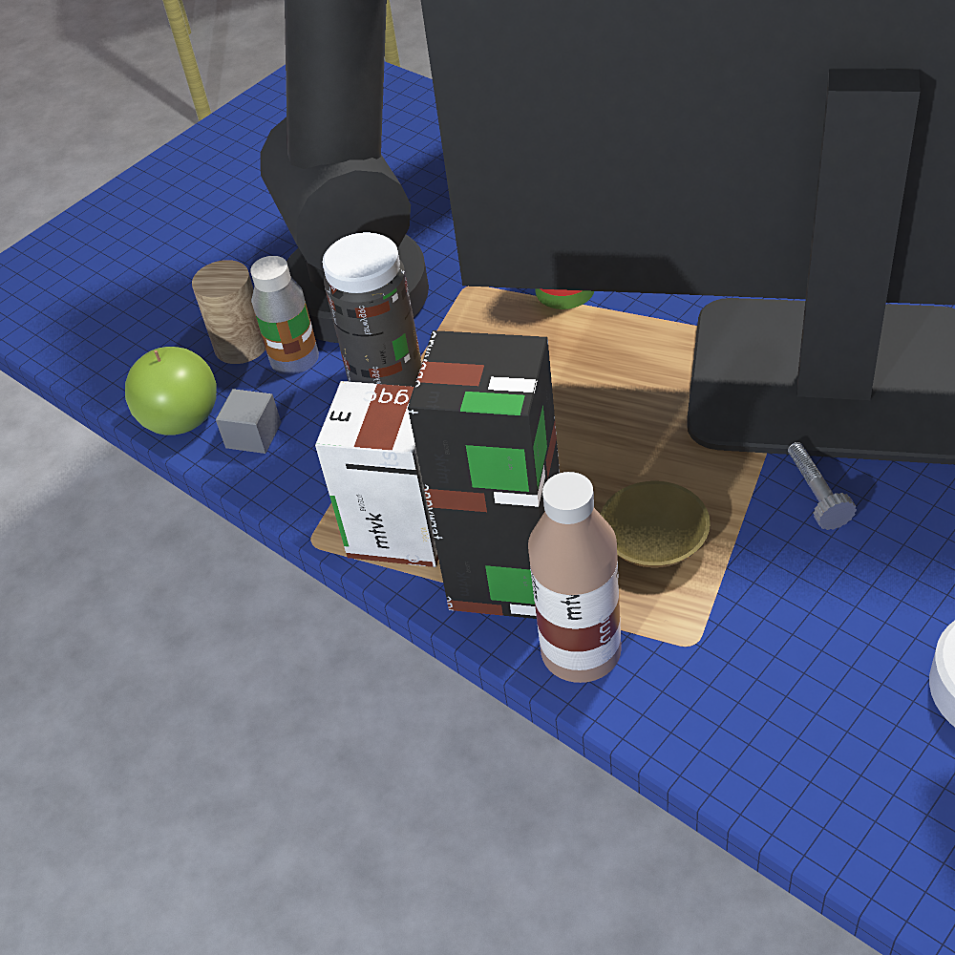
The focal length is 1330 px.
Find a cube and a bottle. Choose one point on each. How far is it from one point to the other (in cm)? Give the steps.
Cube: at (248, 420), depth ≈ 104.2 cm
Bottle: at (283, 317), depth ≈ 107.8 cm
Difference in the image plane ≈ 8.8 cm
Depth difference = 107.8 - 104.2 = 3.6 cm
Distance = √(difference in the image plane² + depth difference²) = √(8.8² + 3.6²) = 9.5 cm
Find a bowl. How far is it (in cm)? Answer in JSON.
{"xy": [656, 522], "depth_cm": 97.0}
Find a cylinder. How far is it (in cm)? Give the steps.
Position in the image: (228, 310)
Edges: (214, 262), (247, 361)
Apparent size = √((247 - 214)² + (361 - 262)²) = 104 px
True size ≈ 8.8 cm
Distance from the camera = focal length · true size / apparent size = 1330 · 8.8 / 104 = 112.5 cm
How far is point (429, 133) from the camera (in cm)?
134.5
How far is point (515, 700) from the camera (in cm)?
90.0
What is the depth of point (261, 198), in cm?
130.1
